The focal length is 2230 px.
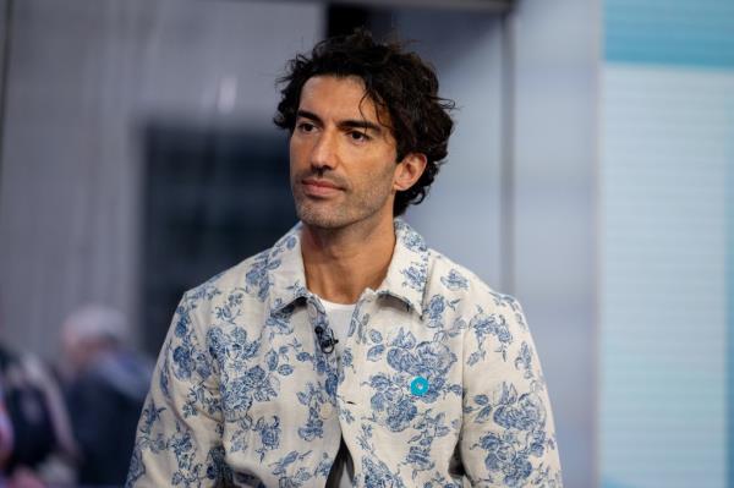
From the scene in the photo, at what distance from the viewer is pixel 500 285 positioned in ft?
25.2

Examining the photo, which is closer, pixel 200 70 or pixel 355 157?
pixel 355 157

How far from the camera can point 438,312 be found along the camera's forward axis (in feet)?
13.4

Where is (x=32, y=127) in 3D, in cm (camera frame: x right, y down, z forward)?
(-107, -37, 714)

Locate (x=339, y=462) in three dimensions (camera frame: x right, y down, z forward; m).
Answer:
(-0.05, 0.39, 3.99)

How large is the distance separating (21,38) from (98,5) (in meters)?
0.30

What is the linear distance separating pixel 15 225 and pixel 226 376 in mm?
3192

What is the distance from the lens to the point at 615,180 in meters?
6.40

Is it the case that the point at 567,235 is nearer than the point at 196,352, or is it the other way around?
the point at 196,352

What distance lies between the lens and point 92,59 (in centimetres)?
727

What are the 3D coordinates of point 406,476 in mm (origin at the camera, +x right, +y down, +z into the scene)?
(70, 407, 3910)

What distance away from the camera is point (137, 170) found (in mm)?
7285

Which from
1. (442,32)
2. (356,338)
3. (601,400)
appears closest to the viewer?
(356,338)

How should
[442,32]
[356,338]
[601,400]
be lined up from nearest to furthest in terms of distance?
1. [356,338]
2. [601,400]
3. [442,32]

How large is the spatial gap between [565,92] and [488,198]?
107cm

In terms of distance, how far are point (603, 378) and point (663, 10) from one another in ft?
3.50

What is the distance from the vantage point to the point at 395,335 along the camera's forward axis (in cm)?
404

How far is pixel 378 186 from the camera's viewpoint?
162 inches

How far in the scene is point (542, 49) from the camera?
23.6 feet

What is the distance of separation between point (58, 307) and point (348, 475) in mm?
3290

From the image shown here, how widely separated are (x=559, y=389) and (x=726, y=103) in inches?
42.3

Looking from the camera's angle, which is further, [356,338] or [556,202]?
[556,202]

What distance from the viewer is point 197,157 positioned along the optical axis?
7414mm
